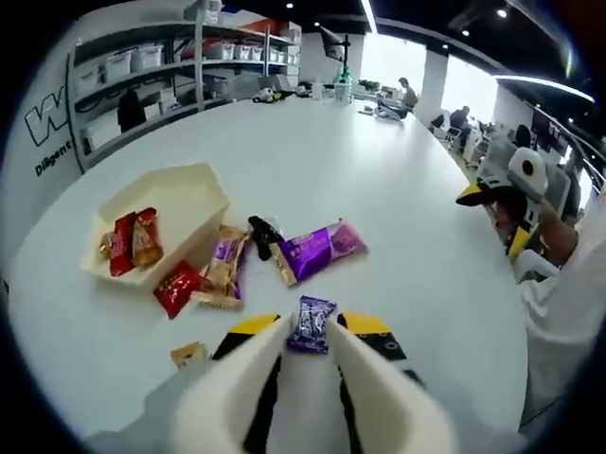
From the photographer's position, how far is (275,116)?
615mm

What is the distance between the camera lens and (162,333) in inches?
4.23

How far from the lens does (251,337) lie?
7.9 centimetres

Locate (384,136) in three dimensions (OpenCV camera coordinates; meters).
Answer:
(0.222, -0.259, 0.503)

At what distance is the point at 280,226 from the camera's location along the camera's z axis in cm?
20.4

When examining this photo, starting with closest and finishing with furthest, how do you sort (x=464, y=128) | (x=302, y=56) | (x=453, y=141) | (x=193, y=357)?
(x=193, y=357), (x=464, y=128), (x=453, y=141), (x=302, y=56)

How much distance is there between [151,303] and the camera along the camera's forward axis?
12.4cm

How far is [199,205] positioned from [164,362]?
0.175 meters

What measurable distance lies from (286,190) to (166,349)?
8.75 inches

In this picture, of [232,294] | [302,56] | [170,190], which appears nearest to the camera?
[232,294]

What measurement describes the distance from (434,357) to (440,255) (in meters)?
0.114

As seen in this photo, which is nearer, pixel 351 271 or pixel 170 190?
pixel 351 271

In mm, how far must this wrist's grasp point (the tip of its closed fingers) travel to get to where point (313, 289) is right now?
29

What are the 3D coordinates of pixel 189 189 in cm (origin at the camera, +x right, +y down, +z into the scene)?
(-16.0, -5.1, 23.6)

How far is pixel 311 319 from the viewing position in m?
0.131

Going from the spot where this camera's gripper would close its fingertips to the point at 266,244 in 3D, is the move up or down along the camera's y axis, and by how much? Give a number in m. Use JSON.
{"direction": "up", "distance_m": 0.035}

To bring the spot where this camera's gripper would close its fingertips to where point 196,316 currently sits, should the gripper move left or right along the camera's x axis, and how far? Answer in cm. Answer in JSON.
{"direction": "left", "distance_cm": 8.2}

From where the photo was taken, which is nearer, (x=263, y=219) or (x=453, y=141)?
(x=263, y=219)

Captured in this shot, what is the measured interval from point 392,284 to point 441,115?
5.307 m

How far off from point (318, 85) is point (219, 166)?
3.520 ft

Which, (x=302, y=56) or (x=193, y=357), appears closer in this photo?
(x=193, y=357)

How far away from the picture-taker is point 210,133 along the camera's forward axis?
46.7cm

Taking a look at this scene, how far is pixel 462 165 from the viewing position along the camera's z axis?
2.632 m

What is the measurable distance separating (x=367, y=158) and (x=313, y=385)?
0.367 m

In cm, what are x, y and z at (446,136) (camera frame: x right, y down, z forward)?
(314.3, -203.9, 337.5)

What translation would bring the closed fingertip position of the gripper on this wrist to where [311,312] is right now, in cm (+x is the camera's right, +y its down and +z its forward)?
(0.6, 1.1, 1.0)

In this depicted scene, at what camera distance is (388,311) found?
139 millimetres
